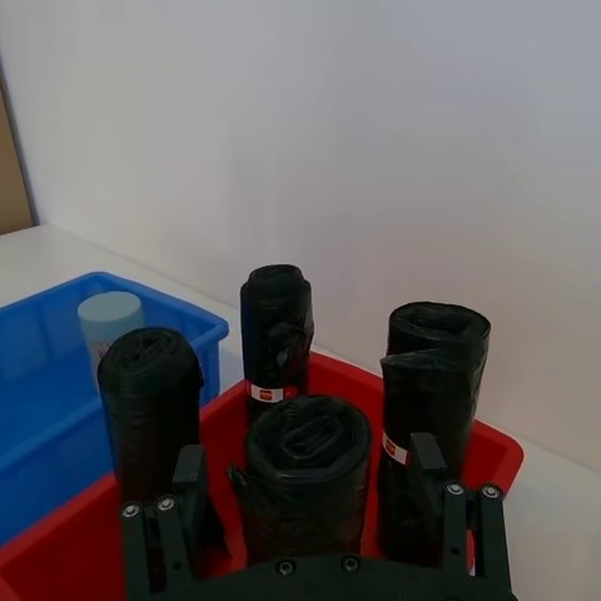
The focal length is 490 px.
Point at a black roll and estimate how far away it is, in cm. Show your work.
Position in the image: (302, 491)
Edge pixels: (233, 485), (368, 470)
Apparent span = sqrt((368 - 233)^2 + (485 - 470)^2) = 136 px
True span ≈ 4.5 cm
Depth = focal length * true span / apparent span = 490 * 4.5 / 136 = 16.2 cm
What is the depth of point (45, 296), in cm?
44.1
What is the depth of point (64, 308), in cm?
45.7
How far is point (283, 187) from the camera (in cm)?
44.7
